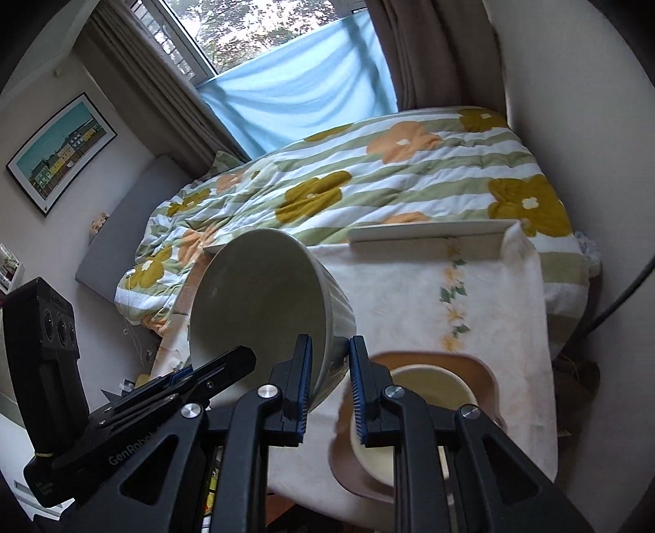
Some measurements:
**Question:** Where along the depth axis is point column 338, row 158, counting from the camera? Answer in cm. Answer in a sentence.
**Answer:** Measured from the camera, point column 338, row 158 is 93.3 centimeters away.

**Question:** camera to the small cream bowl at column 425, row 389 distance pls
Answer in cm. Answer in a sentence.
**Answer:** The range from the camera to the small cream bowl at column 425, row 389 is 19.3 centimeters.

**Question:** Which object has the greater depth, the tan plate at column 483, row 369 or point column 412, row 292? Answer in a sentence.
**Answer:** When the tan plate at column 483, row 369 and point column 412, row 292 are compared by camera distance, the farther is point column 412, row 292.

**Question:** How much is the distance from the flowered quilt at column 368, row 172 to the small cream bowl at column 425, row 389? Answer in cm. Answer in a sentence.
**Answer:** The flowered quilt at column 368, row 172 and the small cream bowl at column 425, row 389 sit about 77.4 centimeters from each other.

